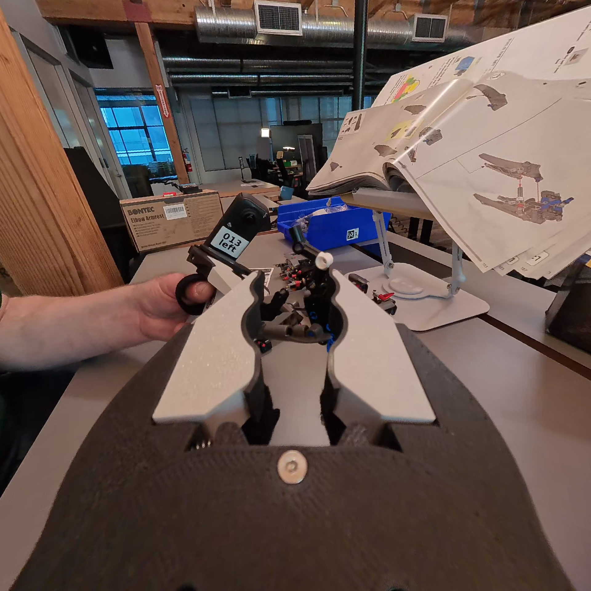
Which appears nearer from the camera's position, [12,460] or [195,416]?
[195,416]

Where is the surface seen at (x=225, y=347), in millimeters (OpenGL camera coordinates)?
(-23, -17, -82)

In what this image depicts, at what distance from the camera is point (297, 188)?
447.7 cm

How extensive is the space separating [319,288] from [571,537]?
24.4 cm

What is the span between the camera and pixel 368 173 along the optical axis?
383mm

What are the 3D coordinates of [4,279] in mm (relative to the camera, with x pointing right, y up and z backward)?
(-2358, 131, -2007)

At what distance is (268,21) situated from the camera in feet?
11.572

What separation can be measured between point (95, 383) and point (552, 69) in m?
0.700

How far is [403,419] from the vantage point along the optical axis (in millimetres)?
62

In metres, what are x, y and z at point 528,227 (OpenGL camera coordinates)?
(0.235, 0.068, -0.249)

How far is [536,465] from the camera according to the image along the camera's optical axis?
0.207 m

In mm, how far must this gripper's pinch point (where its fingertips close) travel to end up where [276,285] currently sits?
381

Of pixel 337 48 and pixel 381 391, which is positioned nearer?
pixel 381 391

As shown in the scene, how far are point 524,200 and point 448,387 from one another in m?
0.301

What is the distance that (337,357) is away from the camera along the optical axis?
0.259 ft

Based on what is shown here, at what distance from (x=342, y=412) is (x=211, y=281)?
0.592ft

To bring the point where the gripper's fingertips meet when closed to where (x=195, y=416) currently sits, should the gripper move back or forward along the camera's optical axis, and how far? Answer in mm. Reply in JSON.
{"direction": "back", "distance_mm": 90}

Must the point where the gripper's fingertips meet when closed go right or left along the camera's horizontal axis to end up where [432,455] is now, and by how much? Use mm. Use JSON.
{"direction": "right", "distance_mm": 30}

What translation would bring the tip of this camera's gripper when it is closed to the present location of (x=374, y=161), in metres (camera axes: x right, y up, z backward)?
(0.124, 0.197, -0.240)

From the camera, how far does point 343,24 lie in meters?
3.733

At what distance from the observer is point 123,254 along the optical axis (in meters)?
1.024

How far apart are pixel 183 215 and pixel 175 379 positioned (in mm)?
837

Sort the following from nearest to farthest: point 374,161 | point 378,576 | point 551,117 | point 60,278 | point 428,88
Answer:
point 378,576 < point 551,117 < point 374,161 < point 428,88 < point 60,278

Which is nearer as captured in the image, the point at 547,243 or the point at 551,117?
the point at 547,243

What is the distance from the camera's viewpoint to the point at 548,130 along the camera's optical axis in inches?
10.72

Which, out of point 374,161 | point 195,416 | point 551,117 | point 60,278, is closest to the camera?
point 195,416

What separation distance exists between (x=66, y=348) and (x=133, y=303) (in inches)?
4.97
